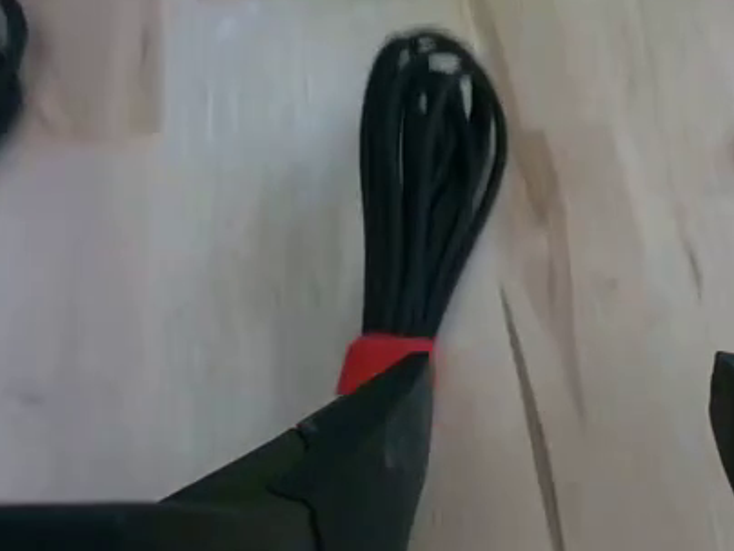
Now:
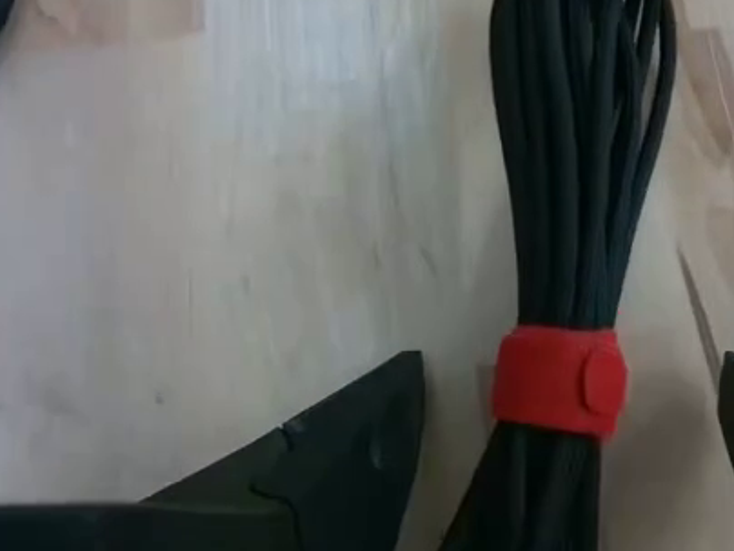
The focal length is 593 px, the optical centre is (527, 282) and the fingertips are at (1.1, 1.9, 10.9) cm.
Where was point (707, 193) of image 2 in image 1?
[525, 250]
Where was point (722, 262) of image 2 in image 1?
[533, 299]
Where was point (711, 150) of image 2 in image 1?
[531, 218]
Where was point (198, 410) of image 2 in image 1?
[140, 405]
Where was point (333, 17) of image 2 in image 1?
[260, 121]
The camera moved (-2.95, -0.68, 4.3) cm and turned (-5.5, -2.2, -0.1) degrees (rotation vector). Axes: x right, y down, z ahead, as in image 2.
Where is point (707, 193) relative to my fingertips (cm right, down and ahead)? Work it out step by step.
In image 1: (525, 250)
Lens distortion: small
With the camera's turn undone = (525, 250) rotated by (5.5, 2.2, 0.1) degrees = (548, 192)
Shift in x = 548 - 707 = -159 px
Pixels from centre = 548 - 527 = 21 px
Depth = (focal length * move right - pixels from centre * move ahead) / shift = (593 * (-2.95) - 21 * 4.3) / (-159) = (-1749.35 - 90.3) / (-159) = -1839.65 / (-159) = 11.6 cm
Right of the camera = (x - centre x) * depth / focal length = (707 - 527) * 11.6 / 593 = 3.5 cm
Down from the camera = (y - centre y) * depth / focal length = (193 - 282) * 11.6 / 593 = -1.7 cm
From the fingertips = (right, down, depth) - fingertips = (3.5, -1.7, 11.6) - (1.1, 1.9, 10.9) = (2.4, -3.6, 0.7) cm
Between the fingers? no
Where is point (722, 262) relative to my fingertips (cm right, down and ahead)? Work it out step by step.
In image 1: (533, 299)
Lens distortion: small
With the camera's turn undone = (533, 299) rotated by (5.5, 2.2, 0.1) degrees = (556, 242)
Shift in x = 556 - 722 = -166 px
Pixels from centre = 556 - 527 = 29 px
Depth = (focal length * move right - pixels from centre * move ahead) / shift = (593 * (-2.95) - 29 * 4.3) / (-166) = (-1749.35 - 124.7) / (-166) = -1874.05 / (-166) = 11.3 cm
Right of the camera = (x - centre x) * depth / focal length = (722 - 527) * 11.3 / 593 = 3.7 cm
Down from the camera = (y - centre y) * depth / focal length = (262 - 282) * 11.3 / 593 = -0.4 cm
From the fingertips = (right, down, depth) - fingertips = (3.7, -0.4, 11.3) - (1.1, 1.9, 10.9) = (2.6, -2.3, 0.4) cm
Between the fingers? no
